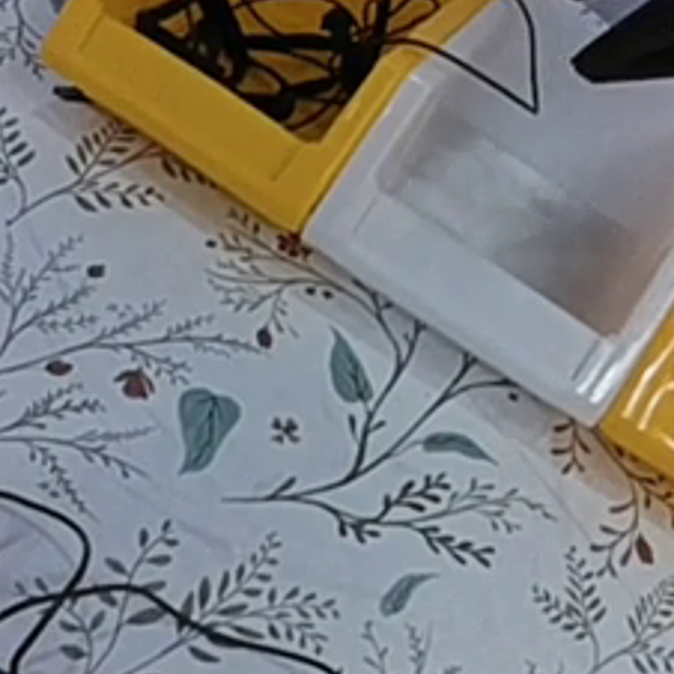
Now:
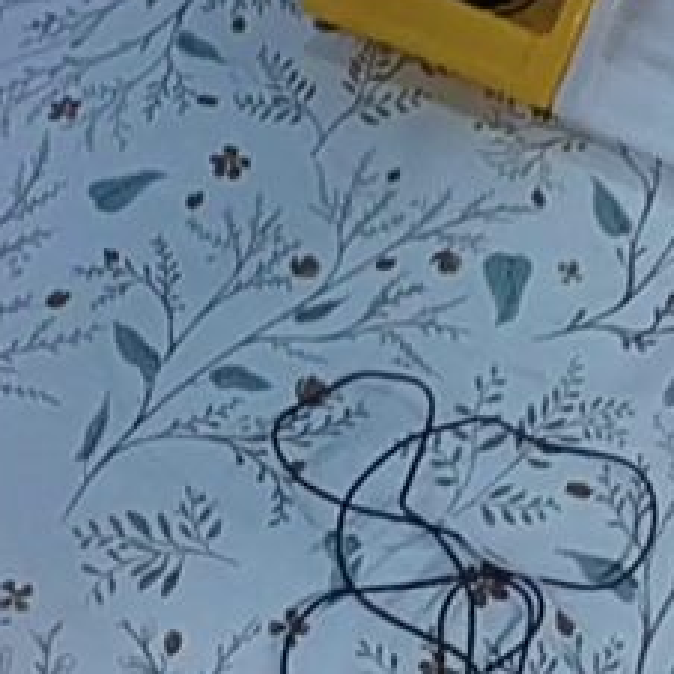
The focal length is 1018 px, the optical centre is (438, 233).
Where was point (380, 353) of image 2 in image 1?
[24, 471]
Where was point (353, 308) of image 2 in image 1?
[5, 409]
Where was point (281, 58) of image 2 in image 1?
[6, 114]
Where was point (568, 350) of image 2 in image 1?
[265, 522]
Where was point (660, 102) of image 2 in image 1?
[434, 249]
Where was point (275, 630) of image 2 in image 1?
out of view
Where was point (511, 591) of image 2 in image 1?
out of view
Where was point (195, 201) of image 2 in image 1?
out of view
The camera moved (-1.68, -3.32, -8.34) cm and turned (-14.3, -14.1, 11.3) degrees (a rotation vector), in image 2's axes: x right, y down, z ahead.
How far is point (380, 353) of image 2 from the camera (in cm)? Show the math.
In image 1: (24, 471)
Lens distortion: too large to triangulate
Depth ≈ 37.6 cm
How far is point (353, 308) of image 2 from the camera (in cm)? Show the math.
In image 1: (5, 409)
Lens distortion: too large to triangulate
Depth ≈ 38.5 cm
